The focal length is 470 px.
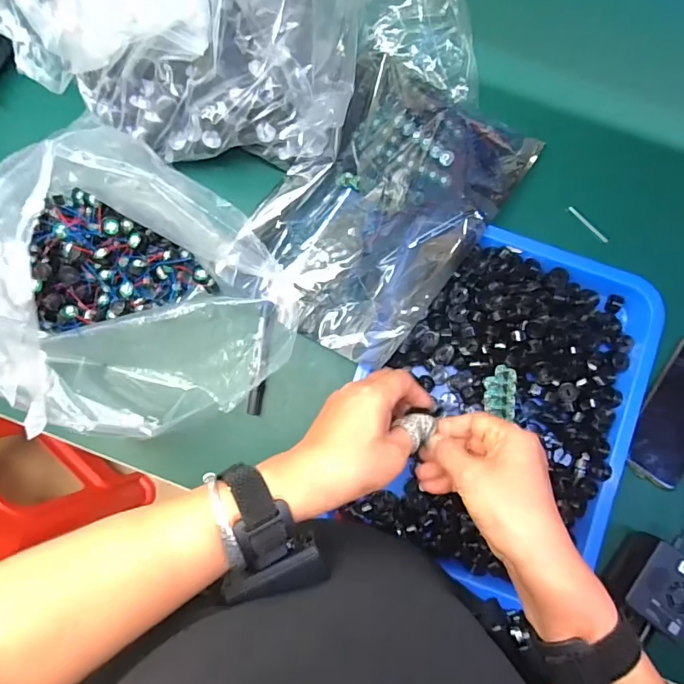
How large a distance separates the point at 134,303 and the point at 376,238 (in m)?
0.291

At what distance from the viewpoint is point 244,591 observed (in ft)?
1.017

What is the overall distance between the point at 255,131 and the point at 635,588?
0.616 m

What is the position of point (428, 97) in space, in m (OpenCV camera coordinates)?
(0.098, -0.276, 0.527)

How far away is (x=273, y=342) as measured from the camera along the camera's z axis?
544 mm

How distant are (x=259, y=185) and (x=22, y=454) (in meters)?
1.140

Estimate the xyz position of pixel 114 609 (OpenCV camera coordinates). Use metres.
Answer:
(-0.117, 0.137, 0.240)

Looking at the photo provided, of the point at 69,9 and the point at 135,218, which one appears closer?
the point at 69,9

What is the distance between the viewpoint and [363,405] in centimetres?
32.5

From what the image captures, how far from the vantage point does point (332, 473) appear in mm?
308

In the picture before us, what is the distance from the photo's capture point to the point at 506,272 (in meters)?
0.527

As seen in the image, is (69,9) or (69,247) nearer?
(69,9)

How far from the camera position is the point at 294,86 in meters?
0.487

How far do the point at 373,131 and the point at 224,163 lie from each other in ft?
0.611

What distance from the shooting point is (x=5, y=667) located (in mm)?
208

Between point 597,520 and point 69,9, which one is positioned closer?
point 69,9

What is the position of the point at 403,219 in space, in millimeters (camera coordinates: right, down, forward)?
(71, -142, 540)

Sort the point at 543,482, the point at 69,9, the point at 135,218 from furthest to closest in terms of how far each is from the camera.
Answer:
the point at 135,218, the point at 69,9, the point at 543,482

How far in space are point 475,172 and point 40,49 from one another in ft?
1.436

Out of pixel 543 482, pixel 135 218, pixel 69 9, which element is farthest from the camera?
pixel 135 218

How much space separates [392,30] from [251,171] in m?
0.244

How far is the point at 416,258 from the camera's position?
52.1 centimetres

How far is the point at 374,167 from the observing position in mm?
538
